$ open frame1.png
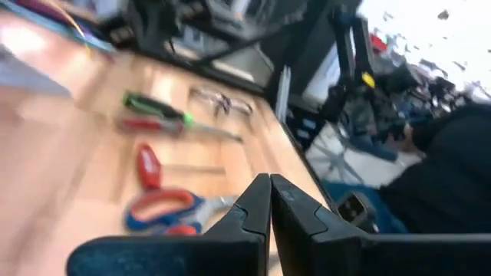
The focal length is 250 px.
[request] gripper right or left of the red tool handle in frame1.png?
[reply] right
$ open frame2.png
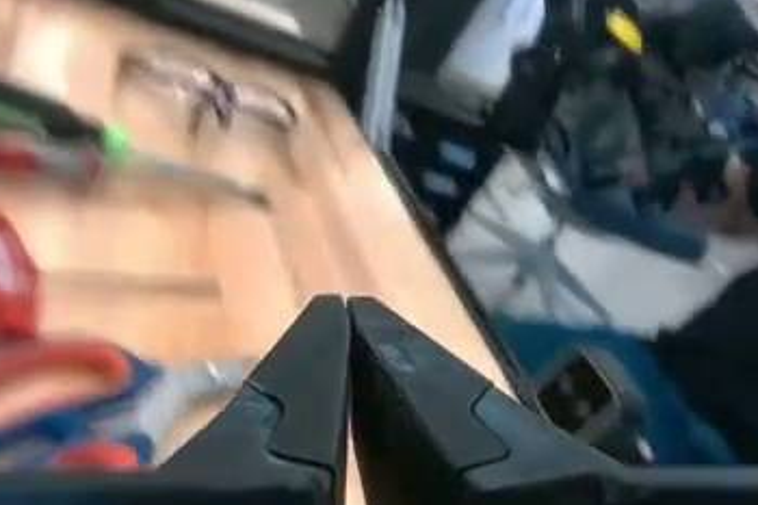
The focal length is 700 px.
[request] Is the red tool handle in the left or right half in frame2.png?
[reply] left
